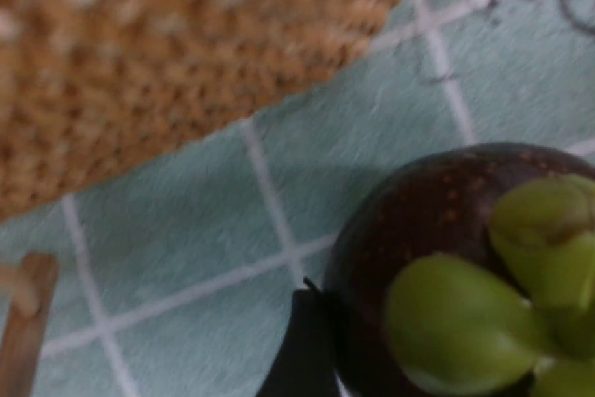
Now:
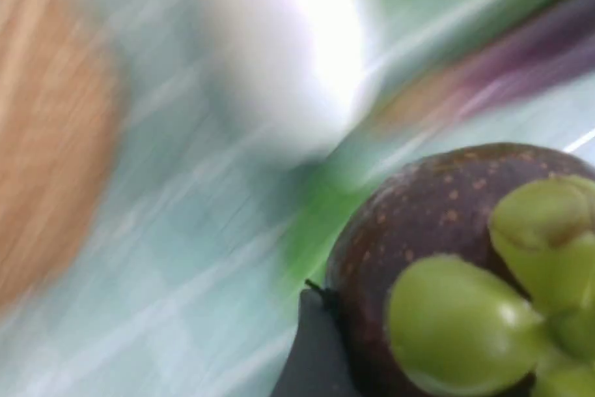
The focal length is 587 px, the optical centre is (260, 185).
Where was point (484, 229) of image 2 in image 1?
on the gripper
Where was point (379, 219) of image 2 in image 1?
on the gripper
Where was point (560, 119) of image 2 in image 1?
out of view
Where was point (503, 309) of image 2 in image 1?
moved
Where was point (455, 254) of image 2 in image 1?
on the gripper
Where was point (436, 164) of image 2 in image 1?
on the gripper
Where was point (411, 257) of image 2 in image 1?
on the gripper
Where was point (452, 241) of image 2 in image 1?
on the gripper
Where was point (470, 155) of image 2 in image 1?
on the gripper
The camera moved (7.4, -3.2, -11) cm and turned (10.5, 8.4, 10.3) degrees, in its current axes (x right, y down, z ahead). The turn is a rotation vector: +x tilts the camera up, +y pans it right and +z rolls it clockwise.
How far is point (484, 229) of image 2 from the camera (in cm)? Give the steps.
In image 1: it moves with the camera, so can't triangulate
Depth ≈ 9.0 cm
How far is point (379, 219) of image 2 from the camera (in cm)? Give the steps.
In image 1: it moves with the camera, so can't triangulate
Depth ≈ 10.3 cm
